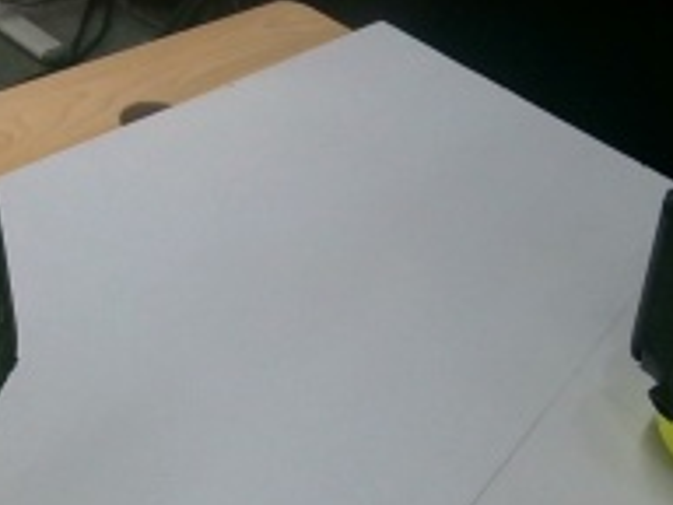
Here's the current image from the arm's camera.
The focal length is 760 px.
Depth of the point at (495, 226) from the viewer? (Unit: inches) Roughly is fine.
19 inches.
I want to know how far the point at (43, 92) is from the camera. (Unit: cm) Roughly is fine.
52 centimetres.
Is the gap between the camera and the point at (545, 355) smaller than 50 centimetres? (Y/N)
Y.
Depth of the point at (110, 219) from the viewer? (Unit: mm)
409 millimetres.
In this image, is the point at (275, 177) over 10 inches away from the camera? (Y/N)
Y.
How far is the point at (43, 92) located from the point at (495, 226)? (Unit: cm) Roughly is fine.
32 centimetres.
